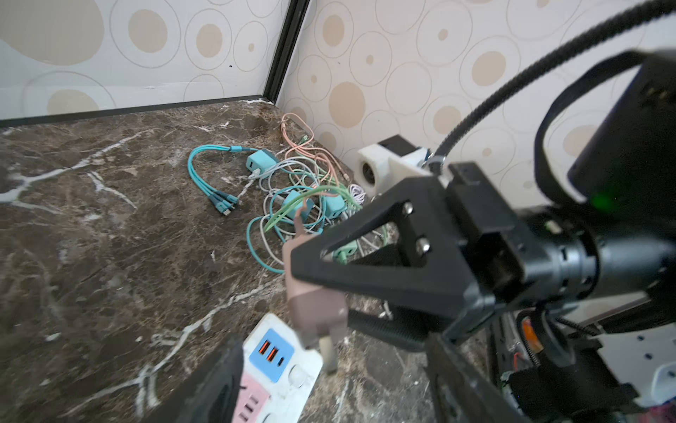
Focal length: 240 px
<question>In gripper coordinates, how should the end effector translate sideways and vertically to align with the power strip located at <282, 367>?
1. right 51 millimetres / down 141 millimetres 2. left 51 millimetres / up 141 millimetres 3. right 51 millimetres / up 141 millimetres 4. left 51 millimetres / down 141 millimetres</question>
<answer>4</answer>
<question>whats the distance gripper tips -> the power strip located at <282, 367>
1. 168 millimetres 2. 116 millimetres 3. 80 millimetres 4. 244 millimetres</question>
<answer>1</answer>
